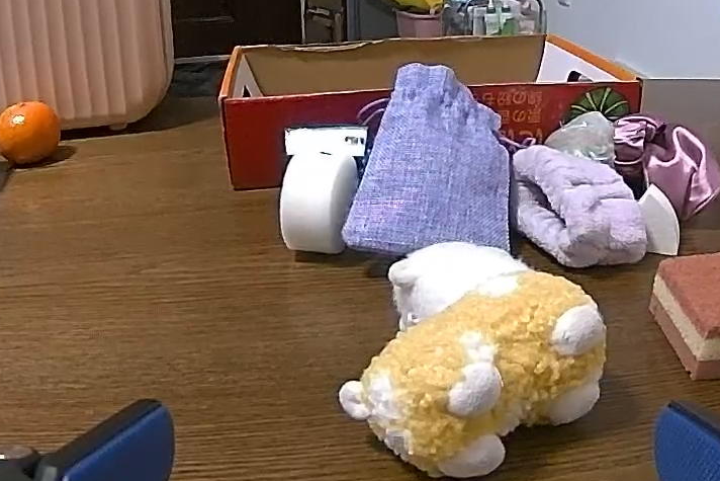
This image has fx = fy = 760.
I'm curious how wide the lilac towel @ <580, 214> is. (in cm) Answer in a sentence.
The span of the lilac towel @ <580, 214> from edge to edge is 7.5 cm.
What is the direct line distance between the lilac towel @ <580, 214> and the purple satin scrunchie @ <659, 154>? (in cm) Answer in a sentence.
Between the lilac towel @ <580, 214> and the purple satin scrunchie @ <659, 154>, the distance is 11.0 cm.
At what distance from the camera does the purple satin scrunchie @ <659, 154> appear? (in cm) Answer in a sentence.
The depth of the purple satin scrunchie @ <659, 154> is 48.6 cm.
